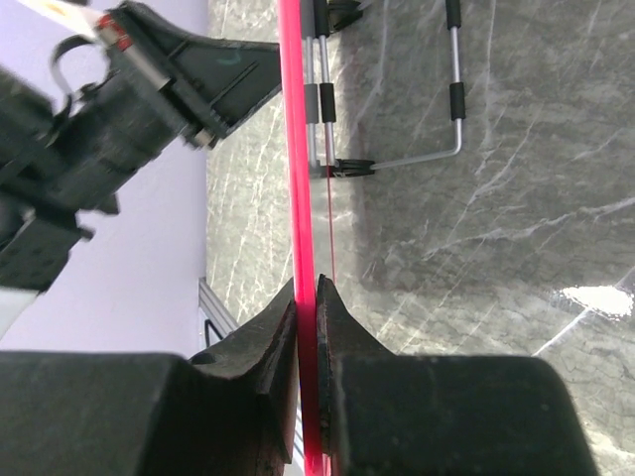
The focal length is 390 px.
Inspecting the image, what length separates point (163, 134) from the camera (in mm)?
273

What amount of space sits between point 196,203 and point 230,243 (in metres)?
0.163

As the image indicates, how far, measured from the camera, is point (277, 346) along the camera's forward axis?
8.3 centimetres

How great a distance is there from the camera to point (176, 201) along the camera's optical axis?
31.19 inches

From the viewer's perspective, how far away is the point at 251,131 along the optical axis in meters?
0.592

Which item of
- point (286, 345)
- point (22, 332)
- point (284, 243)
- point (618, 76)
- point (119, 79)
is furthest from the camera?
point (22, 332)

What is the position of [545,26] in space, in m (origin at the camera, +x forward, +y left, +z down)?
(0.240, -0.137, -0.131)

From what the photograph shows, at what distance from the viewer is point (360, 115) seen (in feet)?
1.273

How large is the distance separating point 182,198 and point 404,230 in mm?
575

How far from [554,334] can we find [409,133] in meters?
0.192

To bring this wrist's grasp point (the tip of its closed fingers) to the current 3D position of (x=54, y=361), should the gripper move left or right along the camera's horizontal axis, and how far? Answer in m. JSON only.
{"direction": "left", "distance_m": 0.018}

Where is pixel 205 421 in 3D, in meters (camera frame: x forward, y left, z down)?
(0.040, 0.012, 0.019)

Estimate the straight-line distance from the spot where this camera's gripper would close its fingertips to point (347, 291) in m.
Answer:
0.295

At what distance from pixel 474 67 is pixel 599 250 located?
0.496 ft

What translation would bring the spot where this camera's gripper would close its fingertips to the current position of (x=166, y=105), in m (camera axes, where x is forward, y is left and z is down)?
(0.102, 0.098, -0.103)

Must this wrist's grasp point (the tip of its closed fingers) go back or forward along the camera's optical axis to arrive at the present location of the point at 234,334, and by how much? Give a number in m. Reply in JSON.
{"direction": "back", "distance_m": 0.061}

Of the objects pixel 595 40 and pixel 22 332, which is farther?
pixel 22 332

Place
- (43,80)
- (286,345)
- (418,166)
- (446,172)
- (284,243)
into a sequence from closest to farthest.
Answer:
(286,345)
(446,172)
(418,166)
(284,243)
(43,80)

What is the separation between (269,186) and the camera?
0.563 meters

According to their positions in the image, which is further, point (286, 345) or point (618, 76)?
point (618, 76)

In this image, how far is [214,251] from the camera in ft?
2.604

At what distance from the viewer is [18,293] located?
296 millimetres

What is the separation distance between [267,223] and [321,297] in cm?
47.5

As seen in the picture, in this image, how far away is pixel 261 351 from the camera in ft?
0.253

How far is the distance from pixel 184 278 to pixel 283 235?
42.1 centimetres

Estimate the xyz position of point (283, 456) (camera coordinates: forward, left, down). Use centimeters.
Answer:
(8.1, 0.9, 4.6)

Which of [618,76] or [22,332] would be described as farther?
[22,332]
